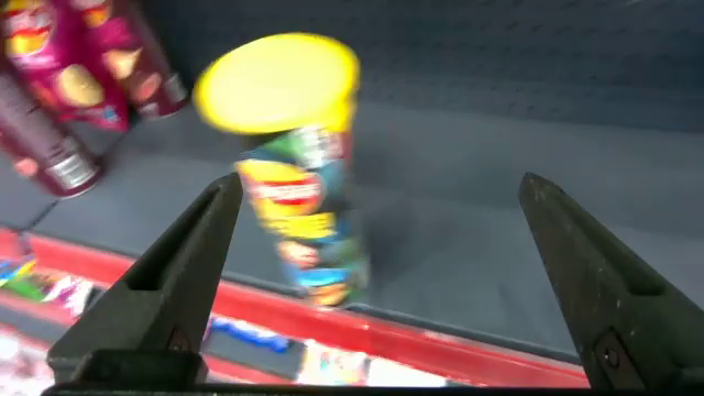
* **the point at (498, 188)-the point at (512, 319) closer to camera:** The point at (512, 319)
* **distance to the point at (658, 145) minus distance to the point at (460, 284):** 0.104 meters
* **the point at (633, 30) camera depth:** 0.370 meters
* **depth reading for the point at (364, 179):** 0.412 meters
